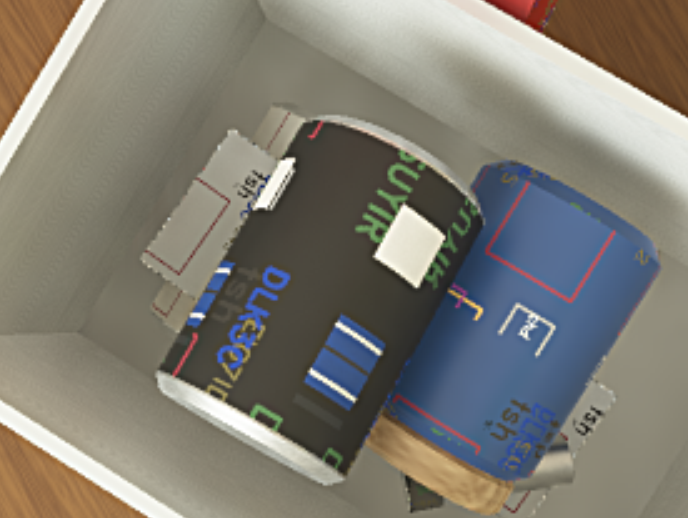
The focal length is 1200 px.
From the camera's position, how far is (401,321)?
0.395m

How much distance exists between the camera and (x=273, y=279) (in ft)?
1.268

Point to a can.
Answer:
(323, 296)

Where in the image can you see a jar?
[514,336]

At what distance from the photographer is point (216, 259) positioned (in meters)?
0.535

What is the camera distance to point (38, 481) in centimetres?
61.3

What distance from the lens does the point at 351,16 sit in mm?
496

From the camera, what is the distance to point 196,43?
0.525 meters

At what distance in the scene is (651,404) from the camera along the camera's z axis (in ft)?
1.959

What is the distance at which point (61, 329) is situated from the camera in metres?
0.579
